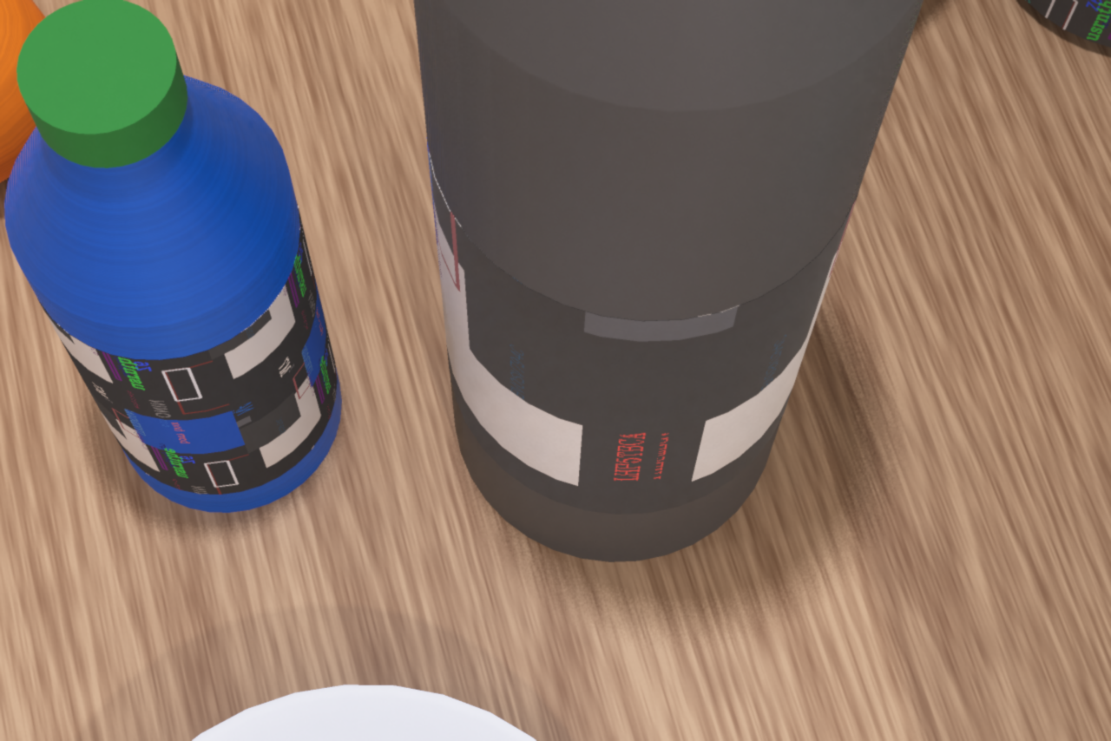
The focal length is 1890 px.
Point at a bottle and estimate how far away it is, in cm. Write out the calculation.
Location: (171, 261)
Endpoints: (49, 319), (293, 186)
Span in the image = √((293 − 49)² + (319 − 186)²) = 278 px
Physical span ≈ 6.0 cm
Depth = focal length × physical span / span in the image = 1890 × 6.0 / 278 = 40.8 cm
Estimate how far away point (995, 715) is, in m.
0.49
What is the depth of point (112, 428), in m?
0.48
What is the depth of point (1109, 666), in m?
0.49
